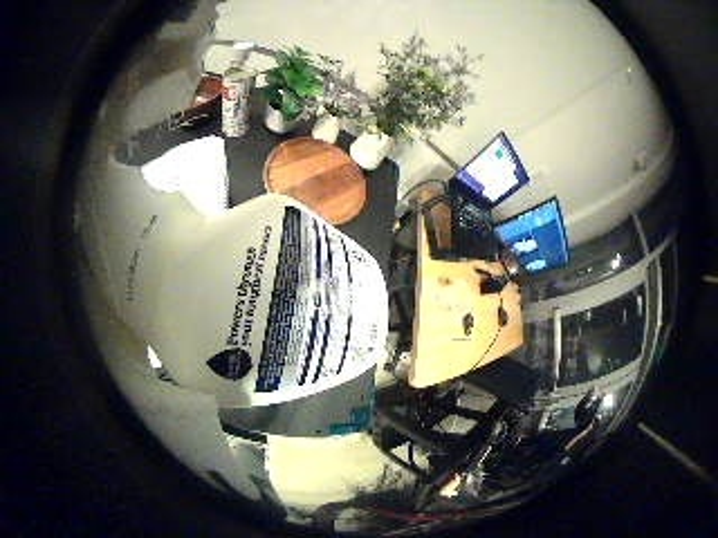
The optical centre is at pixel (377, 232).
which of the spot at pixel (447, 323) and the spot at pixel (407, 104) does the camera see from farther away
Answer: the spot at pixel (447, 323)
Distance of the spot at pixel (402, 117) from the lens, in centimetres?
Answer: 33 cm
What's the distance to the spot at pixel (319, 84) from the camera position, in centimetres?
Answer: 30 cm
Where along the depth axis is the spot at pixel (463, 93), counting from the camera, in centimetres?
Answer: 29 cm
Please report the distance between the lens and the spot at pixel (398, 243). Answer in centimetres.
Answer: 137 cm
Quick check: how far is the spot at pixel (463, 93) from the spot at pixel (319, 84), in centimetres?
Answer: 33 cm
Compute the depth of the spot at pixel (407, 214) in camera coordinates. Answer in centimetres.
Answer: 59 cm
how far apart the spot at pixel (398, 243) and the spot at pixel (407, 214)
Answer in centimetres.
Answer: 81 cm
